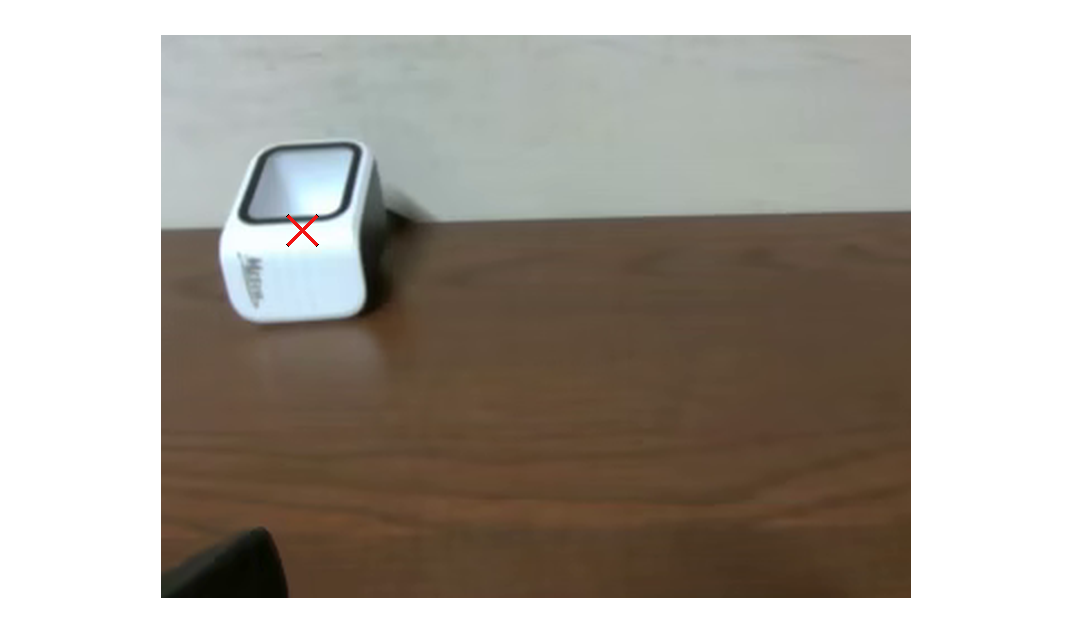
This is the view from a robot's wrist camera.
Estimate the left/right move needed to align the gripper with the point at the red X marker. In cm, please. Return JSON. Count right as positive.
{"right_cm": -20.7}
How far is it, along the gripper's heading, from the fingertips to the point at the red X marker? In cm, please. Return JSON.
{"result_cm": 35.2}
